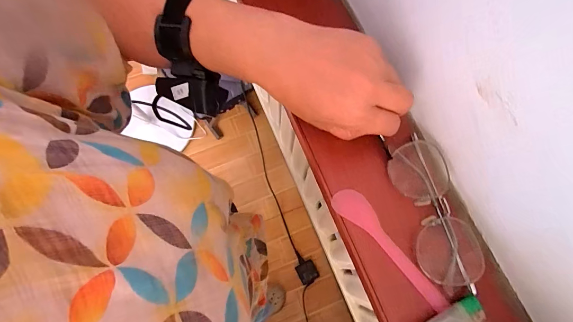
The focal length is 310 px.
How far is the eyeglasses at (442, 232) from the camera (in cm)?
26.5
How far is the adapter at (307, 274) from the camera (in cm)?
125.9
